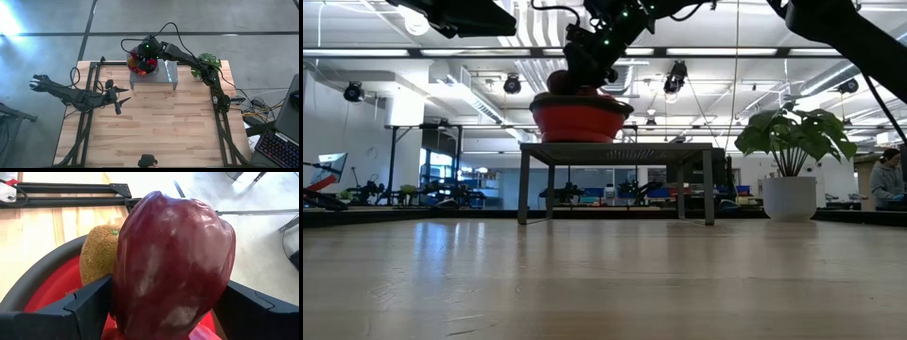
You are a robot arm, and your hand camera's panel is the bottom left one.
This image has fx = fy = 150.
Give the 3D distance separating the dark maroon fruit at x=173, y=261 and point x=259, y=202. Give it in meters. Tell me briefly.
3.31 m
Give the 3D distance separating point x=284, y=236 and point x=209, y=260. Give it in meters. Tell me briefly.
3.00 m
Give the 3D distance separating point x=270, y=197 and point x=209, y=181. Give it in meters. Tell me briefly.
1.29 m
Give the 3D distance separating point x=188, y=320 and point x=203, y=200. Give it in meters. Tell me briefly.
2.38 m
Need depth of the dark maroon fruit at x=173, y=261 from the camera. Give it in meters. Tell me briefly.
Looks like 0.07 m.
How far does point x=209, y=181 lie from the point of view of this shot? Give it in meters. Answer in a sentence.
The depth is 2.50 m.
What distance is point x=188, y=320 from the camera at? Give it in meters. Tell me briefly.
Maybe 0.08 m.
